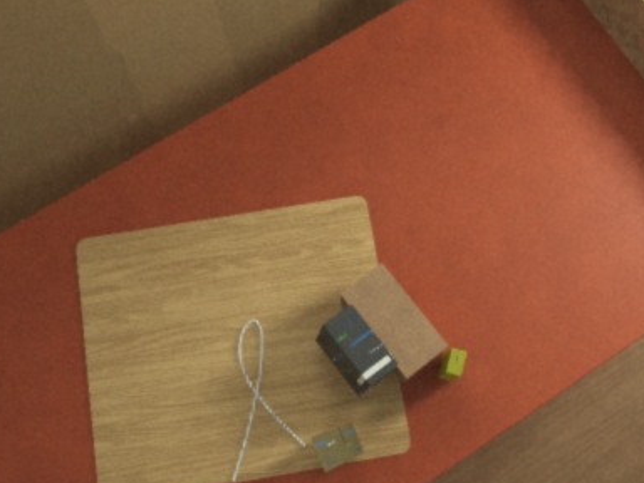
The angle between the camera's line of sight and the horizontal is 74 degrees.
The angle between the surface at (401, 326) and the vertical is 90 degrees.
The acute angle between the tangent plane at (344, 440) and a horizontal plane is 69 degrees.
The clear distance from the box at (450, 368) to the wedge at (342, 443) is 13 cm.
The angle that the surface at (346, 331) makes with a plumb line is 79 degrees.
